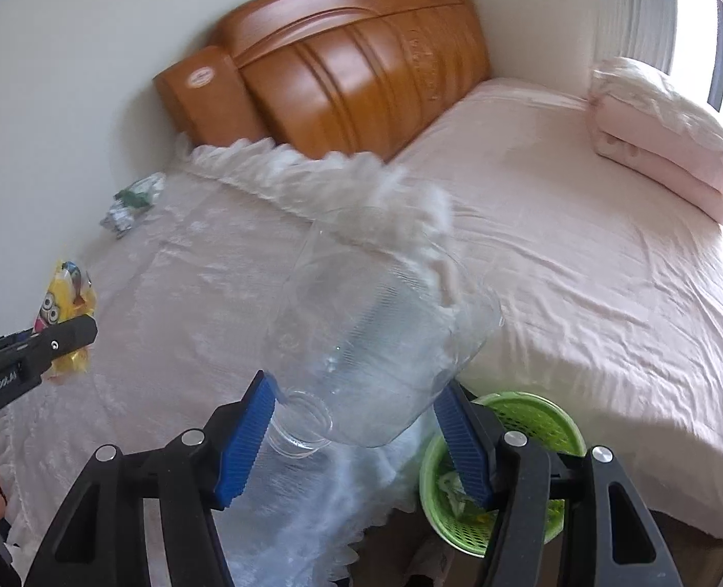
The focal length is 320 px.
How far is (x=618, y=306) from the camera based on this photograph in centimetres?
50.4

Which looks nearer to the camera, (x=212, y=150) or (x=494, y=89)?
(x=212, y=150)

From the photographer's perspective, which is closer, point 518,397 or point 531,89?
point 518,397

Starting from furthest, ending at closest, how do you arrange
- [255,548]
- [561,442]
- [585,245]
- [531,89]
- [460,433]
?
[531,89] > [585,245] > [561,442] > [255,548] > [460,433]

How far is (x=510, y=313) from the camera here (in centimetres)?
54.8

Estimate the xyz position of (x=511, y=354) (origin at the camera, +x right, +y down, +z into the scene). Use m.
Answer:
(0.270, 0.109, 0.517)

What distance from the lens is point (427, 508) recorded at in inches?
14.59

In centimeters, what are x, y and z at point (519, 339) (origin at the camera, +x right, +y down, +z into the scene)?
(28.8, 8.3, 51.9)

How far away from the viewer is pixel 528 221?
0.670 meters

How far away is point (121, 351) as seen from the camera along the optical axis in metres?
0.270

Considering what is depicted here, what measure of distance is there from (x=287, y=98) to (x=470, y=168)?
0.532 m

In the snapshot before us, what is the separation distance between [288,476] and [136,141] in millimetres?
653

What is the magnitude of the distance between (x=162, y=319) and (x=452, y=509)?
639 mm

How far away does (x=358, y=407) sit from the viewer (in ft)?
0.439

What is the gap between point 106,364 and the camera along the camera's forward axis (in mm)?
264

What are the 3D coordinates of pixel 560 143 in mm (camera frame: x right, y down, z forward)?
(691, -518, 842)

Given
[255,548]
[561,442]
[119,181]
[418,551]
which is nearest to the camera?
[255,548]

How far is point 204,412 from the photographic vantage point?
216 millimetres

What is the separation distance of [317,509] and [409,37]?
1.156m

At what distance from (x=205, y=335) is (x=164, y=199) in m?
0.323

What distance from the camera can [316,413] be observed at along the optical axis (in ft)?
0.440

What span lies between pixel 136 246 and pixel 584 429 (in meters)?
0.806

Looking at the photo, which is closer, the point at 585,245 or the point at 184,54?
the point at 184,54
